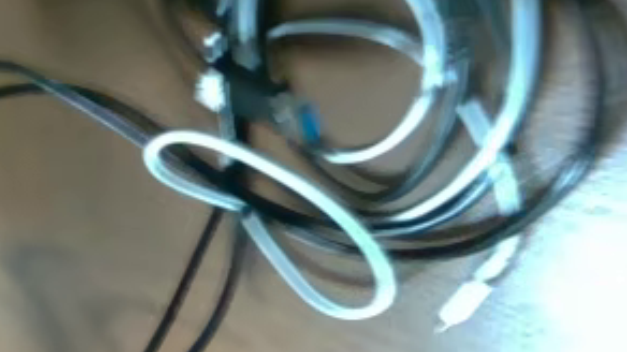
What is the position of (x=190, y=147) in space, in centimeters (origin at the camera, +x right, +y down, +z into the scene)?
(-4.9, -1.1, 27.0)

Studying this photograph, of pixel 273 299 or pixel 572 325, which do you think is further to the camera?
pixel 273 299

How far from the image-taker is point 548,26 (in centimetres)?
17.9

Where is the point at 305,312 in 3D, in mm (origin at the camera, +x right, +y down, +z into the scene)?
(-4, 50, 259)

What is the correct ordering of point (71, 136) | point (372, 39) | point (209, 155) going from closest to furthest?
point (372, 39)
point (209, 155)
point (71, 136)

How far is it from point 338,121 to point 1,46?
216mm

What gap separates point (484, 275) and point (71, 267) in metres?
0.24

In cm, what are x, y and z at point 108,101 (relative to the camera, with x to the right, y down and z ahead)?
(-9.1, -3.3, 29.9)

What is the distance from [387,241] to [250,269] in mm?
68

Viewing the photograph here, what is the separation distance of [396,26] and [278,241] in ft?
0.31

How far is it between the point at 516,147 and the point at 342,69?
2.20 inches

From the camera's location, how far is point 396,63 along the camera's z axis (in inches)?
8.13

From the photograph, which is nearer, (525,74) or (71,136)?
(525,74)

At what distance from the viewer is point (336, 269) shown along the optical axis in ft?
0.80

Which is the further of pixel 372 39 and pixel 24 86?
pixel 24 86

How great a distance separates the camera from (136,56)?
10.90 inches

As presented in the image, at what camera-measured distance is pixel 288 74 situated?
231 mm

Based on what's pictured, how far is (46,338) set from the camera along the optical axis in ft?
1.36

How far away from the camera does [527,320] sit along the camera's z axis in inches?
8.09

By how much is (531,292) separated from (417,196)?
4.0 centimetres

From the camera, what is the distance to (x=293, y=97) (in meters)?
0.23

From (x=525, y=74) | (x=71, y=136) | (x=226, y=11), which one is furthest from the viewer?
(x=71, y=136)

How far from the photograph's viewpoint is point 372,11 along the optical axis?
0.21m
